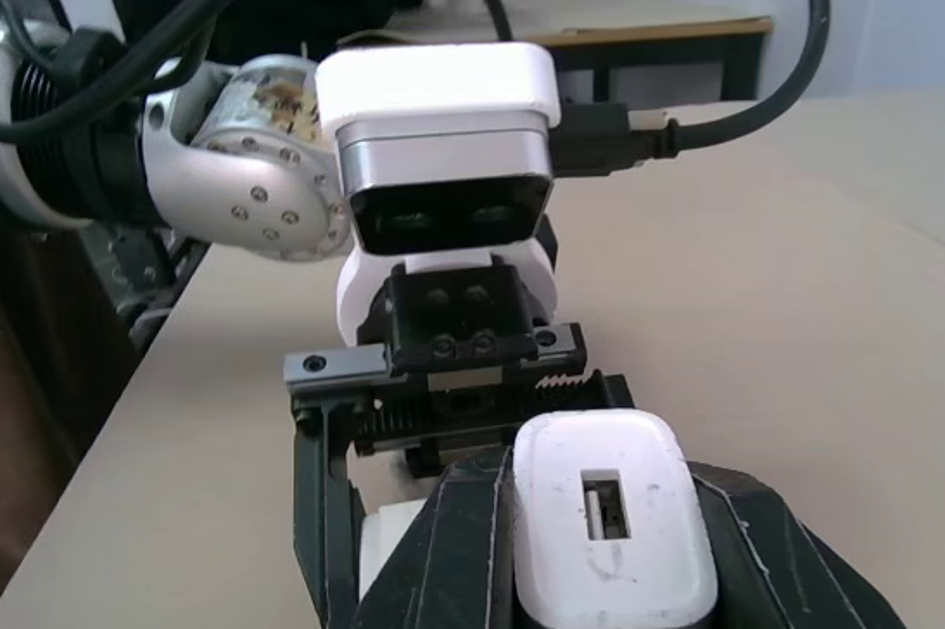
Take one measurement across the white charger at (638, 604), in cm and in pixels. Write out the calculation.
True size ≈ 2.1 cm
Edge pixels: (521, 606), (716, 603)
Size in the image = √((716 - 521)² + (606 - 603)²) = 195 px
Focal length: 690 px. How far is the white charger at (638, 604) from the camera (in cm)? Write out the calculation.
Distance = focal length · true size / size in the image = 690 · 2.1 / 195 = 7.4 cm
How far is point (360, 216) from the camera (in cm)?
14.6
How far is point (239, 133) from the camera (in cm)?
23.0
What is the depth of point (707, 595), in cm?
7.3
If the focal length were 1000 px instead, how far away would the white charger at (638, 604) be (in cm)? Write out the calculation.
Distance = focal length · true size / size in the image = 1000 · 2.1 / 195 = 10.8 cm
